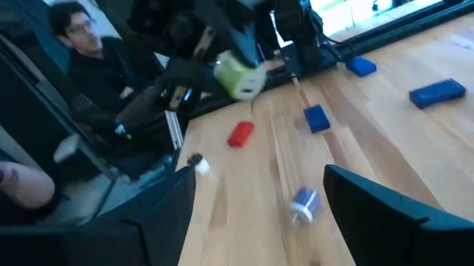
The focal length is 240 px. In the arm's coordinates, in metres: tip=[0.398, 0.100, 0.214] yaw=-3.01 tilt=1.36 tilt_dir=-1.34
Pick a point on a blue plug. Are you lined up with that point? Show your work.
Blue plug: at (316, 118)
Where the gripper would land, going straight down: below the image
Error right in the image ~ 0.048 m
Error up in the image ~ 0.296 m
Image right, in the arm's axes = (cos(yaw), sin(yaw)) = (cos(-3.01), sin(-3.01)) = (-0.991, -0.131)
Image up, in the arm's axes = (-sin(yaw), cos(yaw)) = (0.131, -0.991)
Move = error right * image right + error up * image up = 0.048 * (-0.991, -0.131) + 0.296 * (0.131, -0.991) = (-0.009, -0.300) m
Goal = tip + move = (0.398, 0.100) + (-0.009, -0.300) = (0.389, -0.200) m
Length of the move = sqrt((-0.009)**2 + (-0.300)**2) = 0.300 m
Lined up (within 0.02 m)? 0.300 >= 0.02, so no
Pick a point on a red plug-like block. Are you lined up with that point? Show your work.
Red plug-like block: at (242, 131)
Where the gripper would land, going straight down: below the image
Error right in the image ~ -0.097 m
Error up in the image ~ 0.340 m
Image right, in the arm's axes = (cos(yaw), sin(yaw)) = (cos(-3.01), sin(-3.01)) = (-0.991, -0.131)
Image up, in the arm's axes = (-sin(yaw), cos(yaw)) = (0.131, -0.991)
Move = error right * image right + error up * image up = -0.097 * (-0.991, -0.131) + 0.340 * (0.131, -0.991) = (0.141, -0.324) m
Goal = tip + move = (0.398, 0.100) + (0.141, -0.324) = (0.539, -0.224) m
Length of the move = sqrt(0.141**2 + (-0.324)**2) = 0.353 m
Lined up (within 0.02 m)? 0.353 >= 0.02, so no
